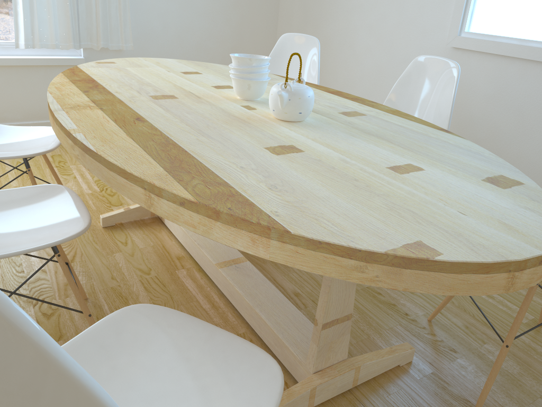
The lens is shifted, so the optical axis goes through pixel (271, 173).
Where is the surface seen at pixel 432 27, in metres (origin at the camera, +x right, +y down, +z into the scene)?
(0.99, -0.90, 2.89)

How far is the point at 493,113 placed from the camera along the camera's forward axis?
8.61 feet

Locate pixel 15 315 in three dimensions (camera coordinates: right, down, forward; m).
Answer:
(-0.19, 0.10, 0.34)

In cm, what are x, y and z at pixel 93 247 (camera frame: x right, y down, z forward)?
(-78, 32, 206)

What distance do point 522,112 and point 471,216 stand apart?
1.87m

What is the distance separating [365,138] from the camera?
1.39 m

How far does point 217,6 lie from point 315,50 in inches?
62.7

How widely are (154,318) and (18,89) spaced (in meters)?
2.97

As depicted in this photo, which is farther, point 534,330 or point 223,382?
point 534,330

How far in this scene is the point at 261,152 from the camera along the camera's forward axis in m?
1.18

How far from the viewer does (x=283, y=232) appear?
0.81 m

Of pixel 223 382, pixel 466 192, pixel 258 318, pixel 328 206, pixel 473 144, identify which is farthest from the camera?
pixel 258 318

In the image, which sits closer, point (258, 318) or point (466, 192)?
point (466, 192)

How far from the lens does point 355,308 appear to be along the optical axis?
5.93 feet

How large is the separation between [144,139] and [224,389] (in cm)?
65

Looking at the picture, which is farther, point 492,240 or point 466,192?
point 466,192

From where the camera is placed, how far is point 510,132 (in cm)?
255

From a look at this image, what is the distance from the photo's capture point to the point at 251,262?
81.0 inches

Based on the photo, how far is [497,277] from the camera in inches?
30.8

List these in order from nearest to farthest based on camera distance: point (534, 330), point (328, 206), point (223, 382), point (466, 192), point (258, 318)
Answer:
point (223, 382), point (328, 206), point (466, 192), point (258, 318), point (534, 330)

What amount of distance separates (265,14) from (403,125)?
2.91 meters

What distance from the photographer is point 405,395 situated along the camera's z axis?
4.68 feet

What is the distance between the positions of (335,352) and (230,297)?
1.68 ft
